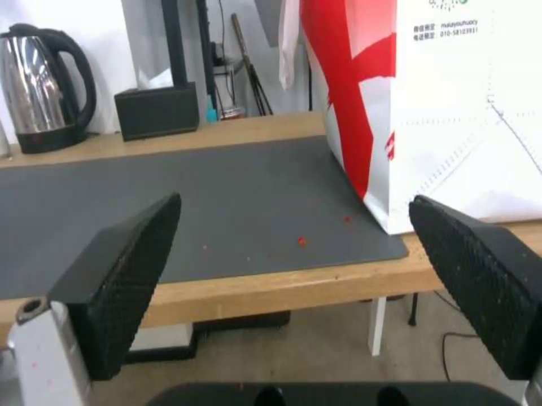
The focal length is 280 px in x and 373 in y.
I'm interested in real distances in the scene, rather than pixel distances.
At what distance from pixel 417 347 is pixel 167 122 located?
1.202 meters

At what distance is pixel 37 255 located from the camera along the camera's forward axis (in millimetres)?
313

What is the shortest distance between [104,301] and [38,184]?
1.966 ft

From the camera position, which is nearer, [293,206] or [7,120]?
[293,206]

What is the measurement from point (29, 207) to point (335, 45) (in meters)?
0.489

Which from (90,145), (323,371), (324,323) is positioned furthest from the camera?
(324,323)

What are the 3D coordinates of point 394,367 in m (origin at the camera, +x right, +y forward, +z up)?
(0.499, 1.112, -0.509)

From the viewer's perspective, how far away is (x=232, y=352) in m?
1.203

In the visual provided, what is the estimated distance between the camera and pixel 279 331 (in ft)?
4.191

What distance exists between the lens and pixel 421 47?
0.256 meters

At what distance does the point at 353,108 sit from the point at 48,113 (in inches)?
31.15

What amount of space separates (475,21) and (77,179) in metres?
0.627

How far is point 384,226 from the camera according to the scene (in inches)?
11.82

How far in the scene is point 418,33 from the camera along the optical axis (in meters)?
0.255

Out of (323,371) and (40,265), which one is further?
(323,371)

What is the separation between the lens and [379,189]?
0.982ft

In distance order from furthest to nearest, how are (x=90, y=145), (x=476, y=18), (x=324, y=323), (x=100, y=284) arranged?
(x=324, y=323)
(x=90, y=145)
(x=476, y=18)
(x=100, y=284)

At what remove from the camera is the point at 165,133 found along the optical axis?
0.756 meters

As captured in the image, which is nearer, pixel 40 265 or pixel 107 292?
pixel 107 292

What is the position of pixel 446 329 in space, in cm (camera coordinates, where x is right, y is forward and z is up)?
(79.8, 124.7, -43.9)

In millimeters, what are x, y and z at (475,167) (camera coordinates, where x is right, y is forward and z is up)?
(204, 272, 26)

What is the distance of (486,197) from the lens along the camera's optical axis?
27.7cm

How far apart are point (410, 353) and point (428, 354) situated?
0.077 meters
